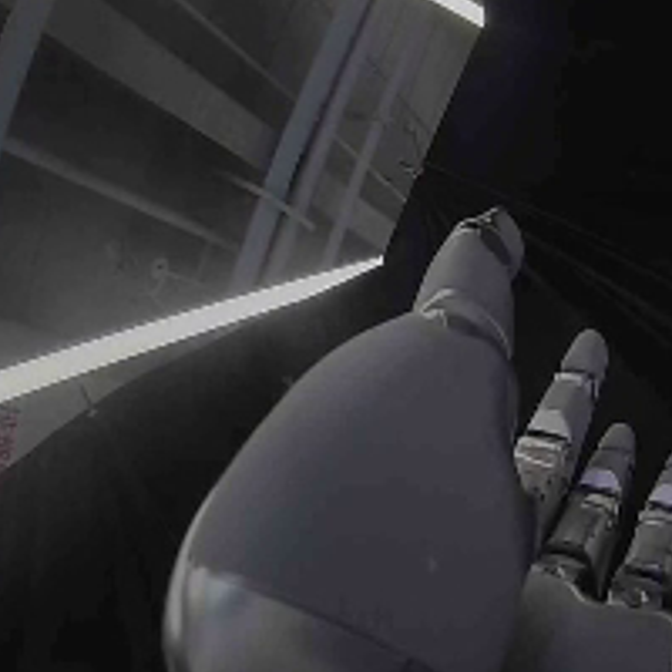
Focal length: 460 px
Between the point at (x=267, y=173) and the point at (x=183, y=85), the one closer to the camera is the point at (x=183, y=85).
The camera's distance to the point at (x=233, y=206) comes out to 2.66 m.
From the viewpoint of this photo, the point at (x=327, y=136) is 2.53 m away.
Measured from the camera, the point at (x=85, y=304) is 2.46 m away.
